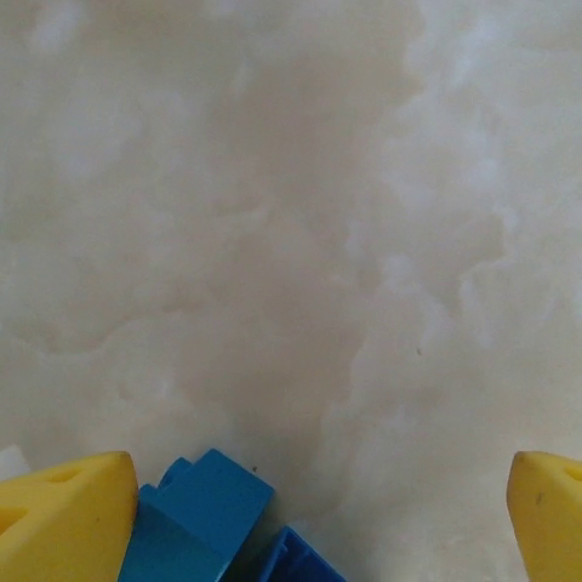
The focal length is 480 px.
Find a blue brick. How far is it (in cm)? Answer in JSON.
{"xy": [199, 509], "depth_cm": 10.0}
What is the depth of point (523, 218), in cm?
10.9
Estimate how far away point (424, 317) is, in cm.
11.3
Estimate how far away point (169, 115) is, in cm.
12.2
